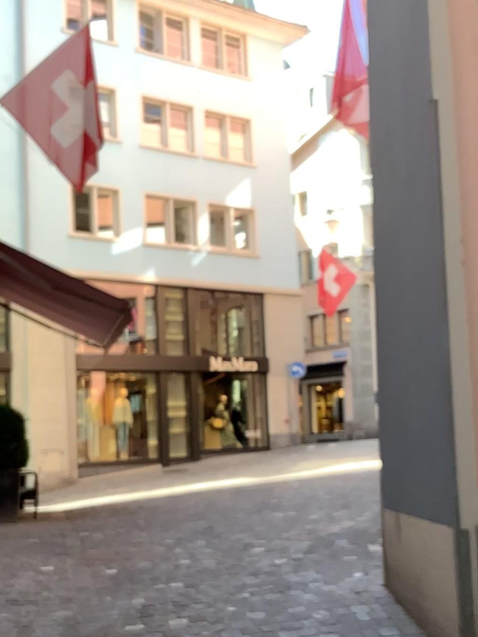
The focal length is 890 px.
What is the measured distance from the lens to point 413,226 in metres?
4.25

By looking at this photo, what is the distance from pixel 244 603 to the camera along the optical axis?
4.59 metres

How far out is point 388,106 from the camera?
4389mm

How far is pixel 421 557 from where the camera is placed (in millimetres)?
4189

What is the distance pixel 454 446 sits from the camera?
3799mm

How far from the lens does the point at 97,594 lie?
4.81 metres

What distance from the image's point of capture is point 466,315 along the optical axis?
379 centimetres
